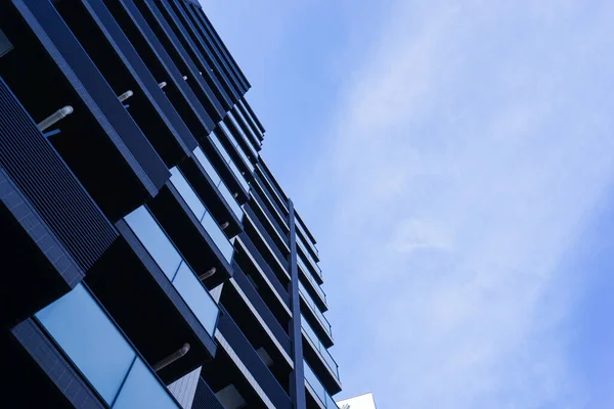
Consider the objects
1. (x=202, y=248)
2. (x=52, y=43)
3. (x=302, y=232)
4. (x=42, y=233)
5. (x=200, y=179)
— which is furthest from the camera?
(x=302, y=232)

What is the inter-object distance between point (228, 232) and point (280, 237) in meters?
9.61

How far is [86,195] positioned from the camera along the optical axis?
8133 mm

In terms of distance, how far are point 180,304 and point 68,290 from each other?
14.8 feet

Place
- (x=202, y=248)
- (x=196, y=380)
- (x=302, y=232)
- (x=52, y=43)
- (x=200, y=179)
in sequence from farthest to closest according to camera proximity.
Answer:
1. (x=302, y=232)
2. (x=200, y=179)
3. (x=202, y=248)
4. (x=196, y=380)
5. (x=52, y=43)

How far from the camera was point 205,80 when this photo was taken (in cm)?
2597

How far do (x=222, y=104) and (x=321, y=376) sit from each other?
46.9 feet

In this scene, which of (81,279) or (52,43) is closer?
(81,279)

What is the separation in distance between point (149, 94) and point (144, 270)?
17.0 feet

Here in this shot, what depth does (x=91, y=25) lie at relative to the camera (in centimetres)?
1301

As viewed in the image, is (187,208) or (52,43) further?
(187,208)

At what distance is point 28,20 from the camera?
917 centimetres

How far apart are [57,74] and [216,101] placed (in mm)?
14144

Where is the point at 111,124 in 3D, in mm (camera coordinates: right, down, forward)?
(-3935, -1613, 10625)

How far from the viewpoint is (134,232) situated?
1090 centimetres

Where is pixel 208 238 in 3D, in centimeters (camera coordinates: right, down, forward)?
(-273, 95, 1461)

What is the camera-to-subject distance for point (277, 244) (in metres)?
28.4

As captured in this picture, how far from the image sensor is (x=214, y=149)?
72.6 feet

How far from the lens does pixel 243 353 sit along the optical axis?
16.2 metres

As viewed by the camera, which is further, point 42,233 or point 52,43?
point 52,43

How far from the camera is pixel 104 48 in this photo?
13.2m

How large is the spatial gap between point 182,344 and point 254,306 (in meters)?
7.89

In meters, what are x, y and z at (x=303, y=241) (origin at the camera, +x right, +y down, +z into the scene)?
(-0.24, 2.55, 36.06)
